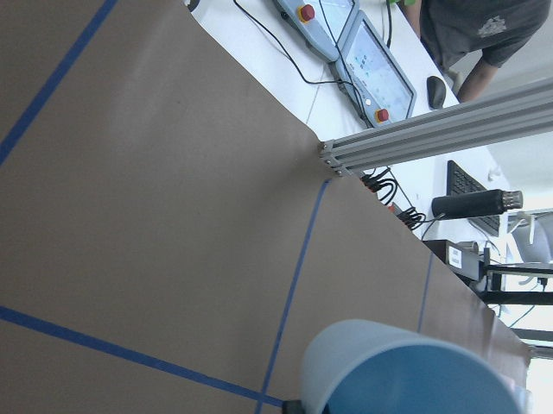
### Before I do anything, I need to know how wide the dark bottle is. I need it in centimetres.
6.4 centimetres or so.

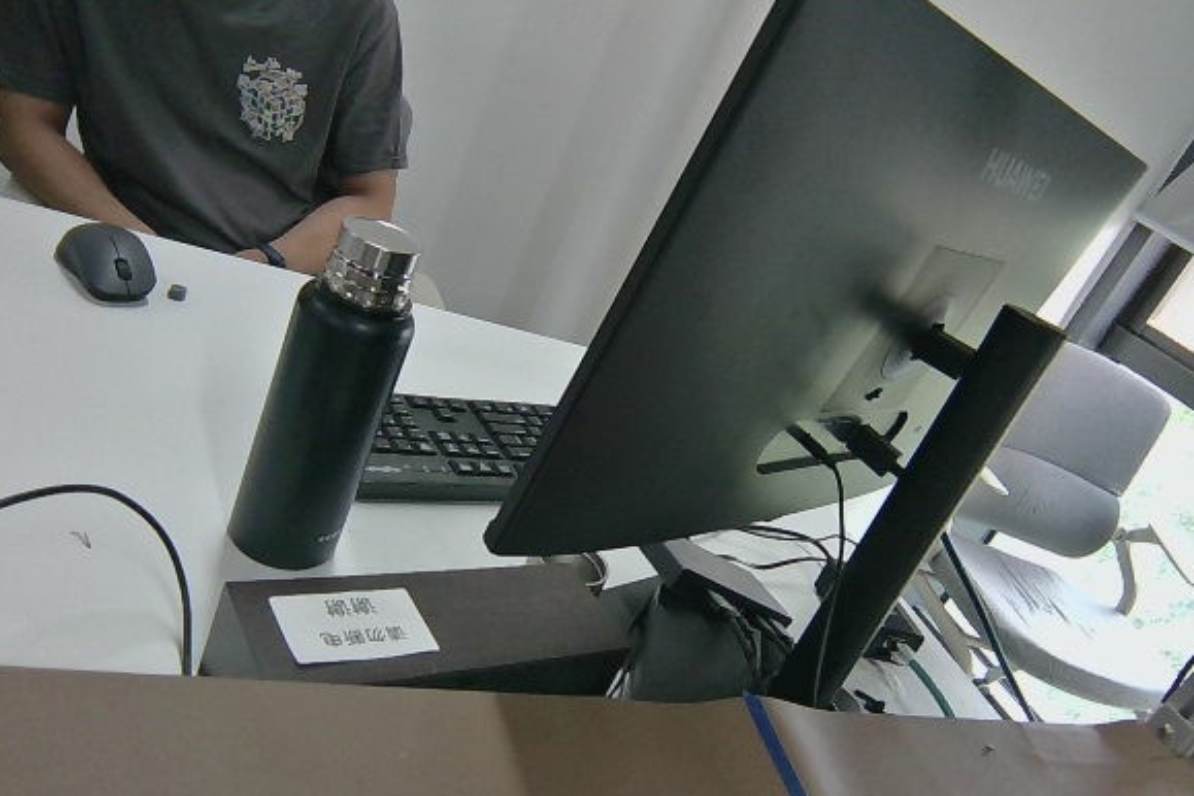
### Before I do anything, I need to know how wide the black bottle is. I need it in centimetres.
6.6 centimetres or so.

